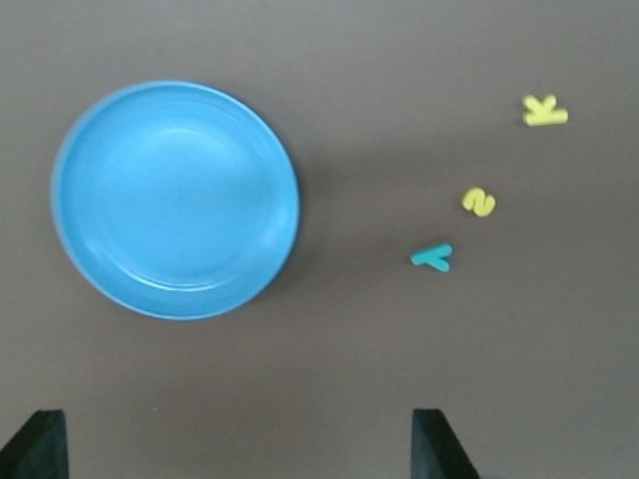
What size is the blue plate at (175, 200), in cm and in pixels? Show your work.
Physical size ≈ 20.0 cm
Opposite edges: (52, 200), (299, 200)
Size in the image = 299 - 52 = 247 px
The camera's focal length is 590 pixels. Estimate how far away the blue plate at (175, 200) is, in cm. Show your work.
Distance from the camera = focal length · physical size / size in the image = 590 · 20.0 / 247 = 47.8 cm
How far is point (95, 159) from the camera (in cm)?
47.8
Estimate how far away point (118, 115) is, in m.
0.467
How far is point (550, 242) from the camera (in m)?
0.500
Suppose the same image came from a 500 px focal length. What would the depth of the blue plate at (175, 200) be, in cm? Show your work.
Distance from the camera = focal length · physical size / size in the image = 500 · 20.0 / 247 = 40.5 cm
